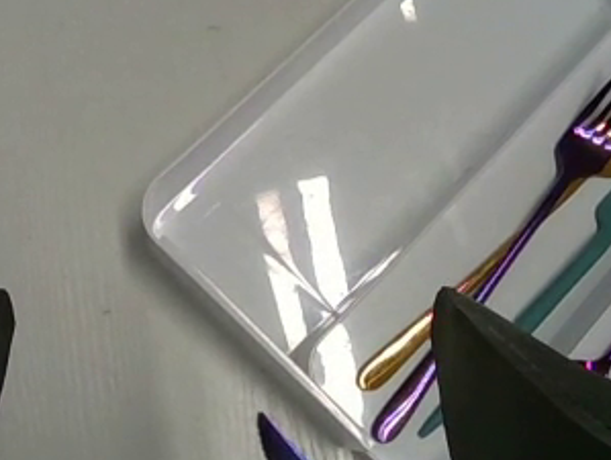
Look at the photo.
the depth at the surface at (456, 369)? Roughly 13.7 cm
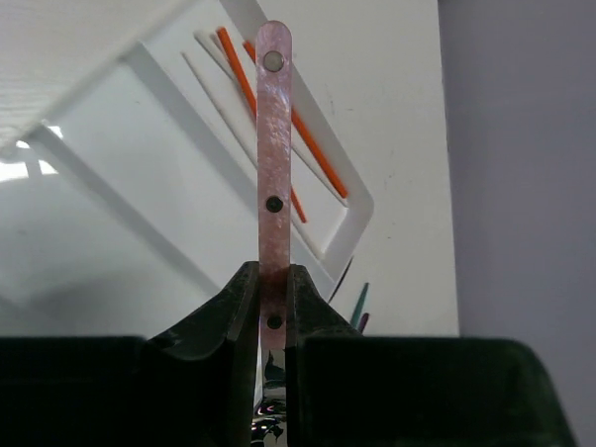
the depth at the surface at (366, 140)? Roughly 46.9 cm
